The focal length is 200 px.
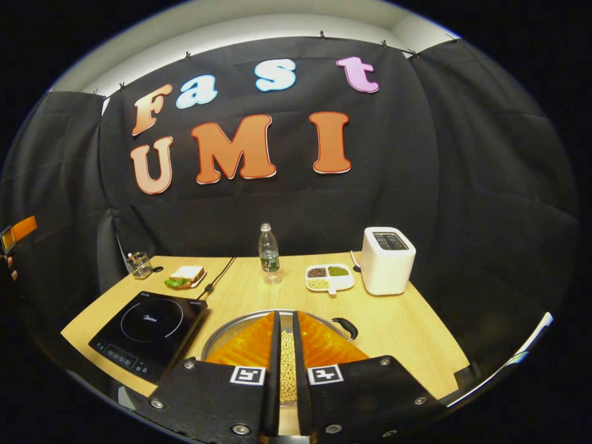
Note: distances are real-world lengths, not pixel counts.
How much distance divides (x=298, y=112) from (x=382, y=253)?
638 millimetres

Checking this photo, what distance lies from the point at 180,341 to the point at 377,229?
0.653m

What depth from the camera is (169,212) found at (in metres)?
0.782

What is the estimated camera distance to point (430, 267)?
81.7 centimetres

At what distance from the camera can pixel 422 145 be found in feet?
2.332

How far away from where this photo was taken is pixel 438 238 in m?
0.780

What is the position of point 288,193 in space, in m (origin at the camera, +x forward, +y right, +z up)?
(0.777, -0.027, 0.129)

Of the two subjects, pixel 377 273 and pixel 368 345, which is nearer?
pixel 368 345

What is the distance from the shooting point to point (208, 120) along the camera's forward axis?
2.146 ft

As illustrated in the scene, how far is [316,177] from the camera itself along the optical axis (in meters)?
0.761

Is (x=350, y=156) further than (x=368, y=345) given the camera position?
Yes

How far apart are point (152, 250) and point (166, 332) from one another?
0.762m

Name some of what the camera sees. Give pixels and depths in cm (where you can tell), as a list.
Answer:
- sandwich (185, 277): 56.4 cm
- clear plastic bottle (269, 253)
- white toaster (387, 260): 46.3 cm
- wooden table (393, 327): 37.0 cm
- flat black induction cooktop (150, 333): 29.0 cm

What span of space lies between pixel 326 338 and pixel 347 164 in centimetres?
75.7

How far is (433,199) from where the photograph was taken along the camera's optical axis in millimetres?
788

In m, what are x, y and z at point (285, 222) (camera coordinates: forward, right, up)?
(0.817, -0.042, -0.001)

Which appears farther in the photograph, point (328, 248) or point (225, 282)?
point (328, 248)

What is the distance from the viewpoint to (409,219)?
2.703 ft
